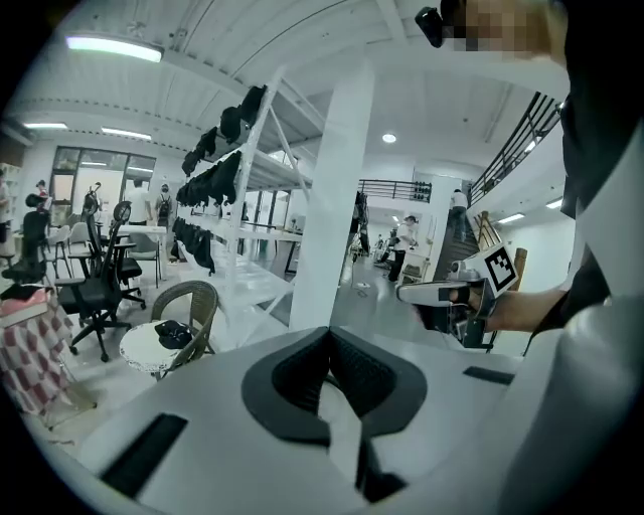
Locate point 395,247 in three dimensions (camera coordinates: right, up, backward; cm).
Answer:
(165.6, 15.5, -320.1)

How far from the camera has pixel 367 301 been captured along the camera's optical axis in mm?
2050

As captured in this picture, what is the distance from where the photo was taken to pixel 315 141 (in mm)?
1060

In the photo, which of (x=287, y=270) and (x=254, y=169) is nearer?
(x=254, y=169)

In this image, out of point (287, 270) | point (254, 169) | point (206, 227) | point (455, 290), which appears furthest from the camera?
point (287, 270)

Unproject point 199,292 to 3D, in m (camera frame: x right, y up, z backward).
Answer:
(-0.722, -0.221, -0.737)

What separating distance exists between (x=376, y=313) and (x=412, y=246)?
1.991 meters

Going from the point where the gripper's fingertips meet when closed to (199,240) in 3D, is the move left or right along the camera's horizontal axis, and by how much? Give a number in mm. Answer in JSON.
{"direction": "left", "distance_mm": 725}

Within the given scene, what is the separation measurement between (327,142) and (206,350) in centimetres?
146.0

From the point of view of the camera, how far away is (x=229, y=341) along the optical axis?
28.39 inches

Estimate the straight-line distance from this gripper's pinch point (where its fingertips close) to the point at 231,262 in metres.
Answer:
0.668

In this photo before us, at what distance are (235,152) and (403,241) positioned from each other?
10.787 ft

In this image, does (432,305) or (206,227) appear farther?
(206,227)

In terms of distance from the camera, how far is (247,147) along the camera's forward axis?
0.546 metres

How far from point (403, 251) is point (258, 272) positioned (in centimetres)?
297.1

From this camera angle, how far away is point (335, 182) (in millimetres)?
838

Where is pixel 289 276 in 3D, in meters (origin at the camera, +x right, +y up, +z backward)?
(-0.536, -0.348, -2.419)

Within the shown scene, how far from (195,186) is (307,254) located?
2.829ft

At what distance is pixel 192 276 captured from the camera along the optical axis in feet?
5.531

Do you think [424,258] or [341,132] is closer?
[341,132]

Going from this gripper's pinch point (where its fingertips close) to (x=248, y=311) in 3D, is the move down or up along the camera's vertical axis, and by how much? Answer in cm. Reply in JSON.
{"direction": "down", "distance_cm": 49.9}

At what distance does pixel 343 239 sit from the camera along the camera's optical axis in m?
0.945

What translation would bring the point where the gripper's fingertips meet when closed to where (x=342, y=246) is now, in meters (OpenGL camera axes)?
(0.121, 0.104, -0.840)

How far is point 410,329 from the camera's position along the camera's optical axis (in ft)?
4.936

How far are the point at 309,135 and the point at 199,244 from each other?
1130 mm

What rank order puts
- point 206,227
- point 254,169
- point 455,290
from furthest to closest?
point 254,169
point 206,227
point 455,290

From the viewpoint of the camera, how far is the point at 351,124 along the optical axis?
2.531 feet
